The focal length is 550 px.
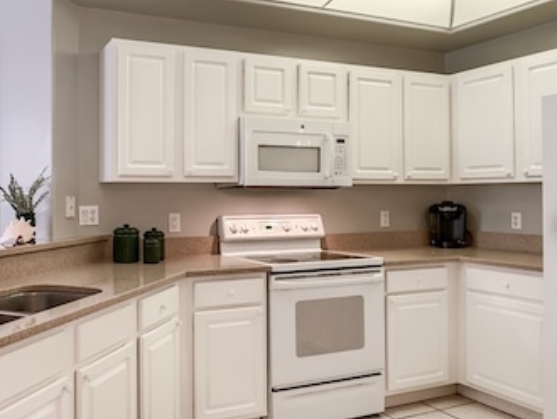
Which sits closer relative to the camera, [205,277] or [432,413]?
[205,277]

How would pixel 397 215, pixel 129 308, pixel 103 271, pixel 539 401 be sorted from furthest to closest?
1. pixel 397 215
2. pixel 539 401
3. pixel 103 271
4. pixel 129 308

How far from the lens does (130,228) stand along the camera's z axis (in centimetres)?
305

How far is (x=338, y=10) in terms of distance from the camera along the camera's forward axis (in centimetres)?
345

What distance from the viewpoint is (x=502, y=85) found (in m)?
3.77

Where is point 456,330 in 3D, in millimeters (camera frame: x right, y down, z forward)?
(1073, 750, 3723)

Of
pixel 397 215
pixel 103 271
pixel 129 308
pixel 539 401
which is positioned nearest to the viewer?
pixel 129 308

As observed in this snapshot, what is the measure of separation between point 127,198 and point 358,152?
5.07 feet

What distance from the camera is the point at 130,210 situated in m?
3.23

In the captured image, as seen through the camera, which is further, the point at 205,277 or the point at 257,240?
the point at 257,240

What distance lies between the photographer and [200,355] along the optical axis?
277 centimetres

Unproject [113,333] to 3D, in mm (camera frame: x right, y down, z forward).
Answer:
(-636, 478, 2047)

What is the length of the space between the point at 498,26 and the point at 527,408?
2342 millimetres

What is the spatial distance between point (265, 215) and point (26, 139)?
1.61 metres

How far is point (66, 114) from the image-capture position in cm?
293

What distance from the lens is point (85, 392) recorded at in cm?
185

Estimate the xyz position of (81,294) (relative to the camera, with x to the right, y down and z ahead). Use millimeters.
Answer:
(-818, 356, 2184)

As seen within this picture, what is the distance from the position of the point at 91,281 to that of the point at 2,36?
63.9 inches

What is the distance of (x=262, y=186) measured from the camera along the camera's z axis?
349 centimetres

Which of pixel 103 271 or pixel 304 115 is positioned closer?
pixel 103 271

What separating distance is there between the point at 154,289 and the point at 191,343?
51cm

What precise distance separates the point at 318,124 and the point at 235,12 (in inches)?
33.4

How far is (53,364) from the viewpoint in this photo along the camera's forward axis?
166 cm
